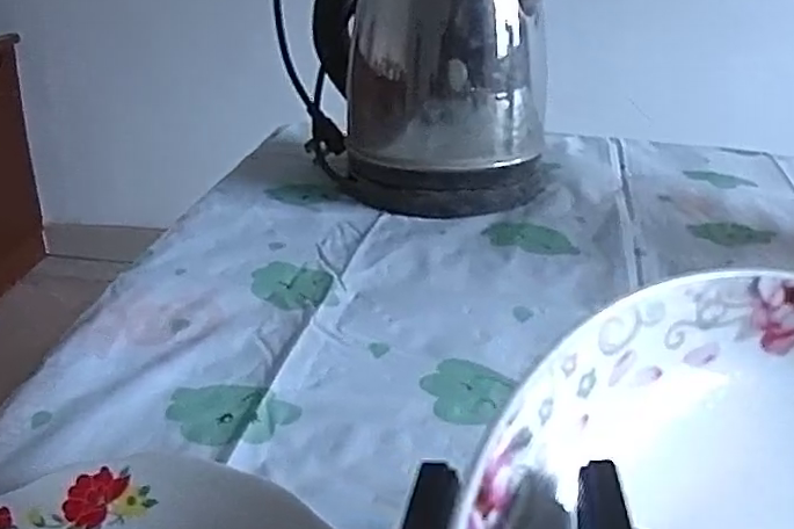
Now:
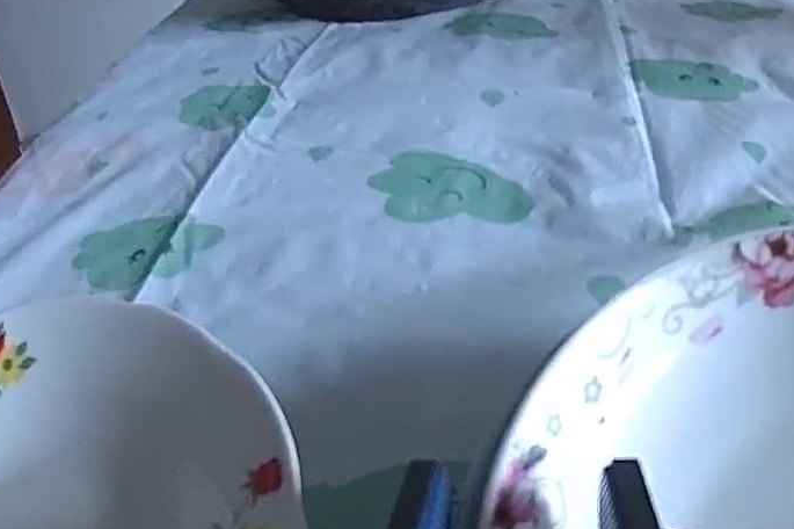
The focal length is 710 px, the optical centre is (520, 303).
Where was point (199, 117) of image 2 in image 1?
[270, 293]
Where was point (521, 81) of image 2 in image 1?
[546, 299]
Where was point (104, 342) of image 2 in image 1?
[220, 499]
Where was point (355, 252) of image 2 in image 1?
[410, 445]
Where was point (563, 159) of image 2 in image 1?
hidden
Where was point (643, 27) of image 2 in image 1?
[653, 249]
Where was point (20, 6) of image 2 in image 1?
[62, 95]
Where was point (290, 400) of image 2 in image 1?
out of view
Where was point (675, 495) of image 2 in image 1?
out of view
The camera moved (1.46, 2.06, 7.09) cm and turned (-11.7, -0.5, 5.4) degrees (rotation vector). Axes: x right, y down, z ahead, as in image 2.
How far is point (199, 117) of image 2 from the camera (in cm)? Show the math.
Same point in image 1: (270, 293)
Lens distortion: too large to triangulate
Estimated depth ≈ 32.8 cm
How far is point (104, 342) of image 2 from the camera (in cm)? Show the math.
Same point in image 1: (220, 499)
Lens distortion: too large to triangulate
Estimated depth ≈ 17.3 cm
